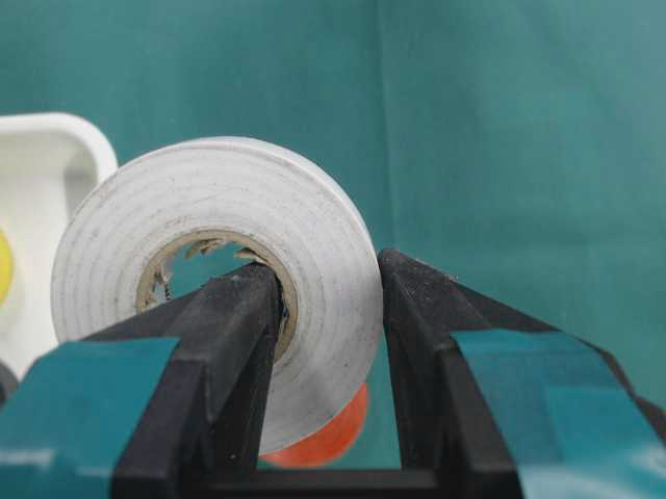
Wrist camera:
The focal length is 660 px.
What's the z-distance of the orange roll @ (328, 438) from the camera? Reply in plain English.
The range from the camera to the orange roll @ (328, 438) is 14.0 in.

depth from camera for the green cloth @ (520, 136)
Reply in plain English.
The camera is separated from the green cloth @ (520, 136) by 15.0 in.

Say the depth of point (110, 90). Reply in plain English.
Measured from the camera, point (110, 90) is 15.1 in away.

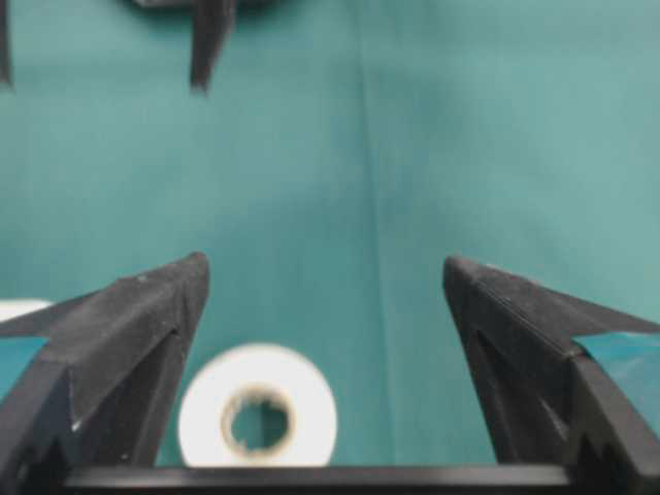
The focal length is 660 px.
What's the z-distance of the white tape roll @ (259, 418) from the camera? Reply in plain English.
The range from the camera to the white tape roll @ (259, 418) is 13.3 in.

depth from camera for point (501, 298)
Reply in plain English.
The camera is separated from point (501, 298) by 5.0 in.

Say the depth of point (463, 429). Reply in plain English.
Measured from the camera, point (463, 429) is 13.4 in away.

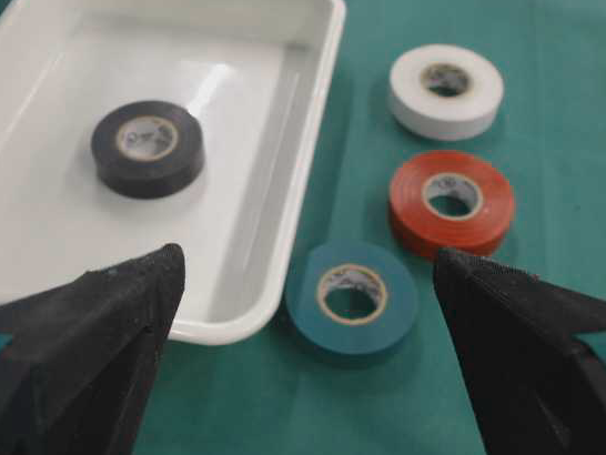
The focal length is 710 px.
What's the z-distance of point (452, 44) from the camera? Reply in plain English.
The range from the camera to point (452, 44) is 20.7 in.

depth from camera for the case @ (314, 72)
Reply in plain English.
The camera is separated from the case @ (314, 72) by 17.8 in.

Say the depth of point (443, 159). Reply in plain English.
Measured from the camera, point (443, 159) is 17.0 in away.

